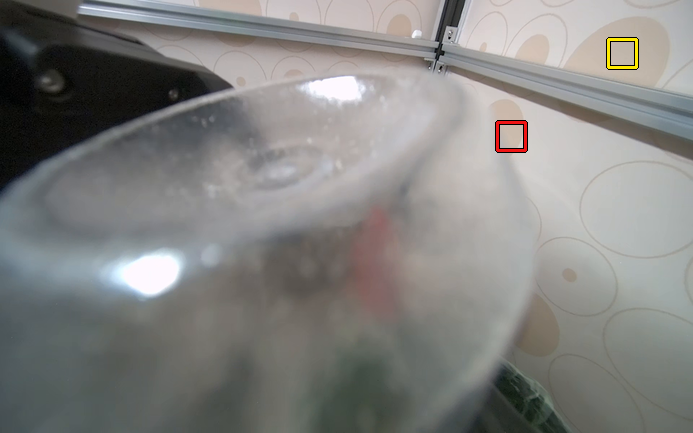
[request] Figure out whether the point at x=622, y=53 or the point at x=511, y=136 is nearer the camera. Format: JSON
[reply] {"answer": "point at x=622, y=53"}
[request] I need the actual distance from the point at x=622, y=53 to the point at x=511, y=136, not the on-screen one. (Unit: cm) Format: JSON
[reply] {"answer_cm": 15.0}
